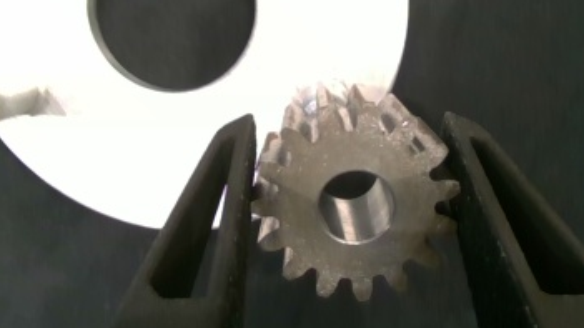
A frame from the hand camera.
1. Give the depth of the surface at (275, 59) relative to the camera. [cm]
roughly 16.2 centimetres
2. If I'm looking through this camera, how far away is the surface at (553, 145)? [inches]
roughly 6.7 inches
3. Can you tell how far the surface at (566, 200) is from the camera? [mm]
roughly 174 millimetres
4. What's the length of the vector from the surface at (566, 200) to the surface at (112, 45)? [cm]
roughly 15.3 centimetres
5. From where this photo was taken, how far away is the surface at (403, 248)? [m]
roughly 0.109 metres
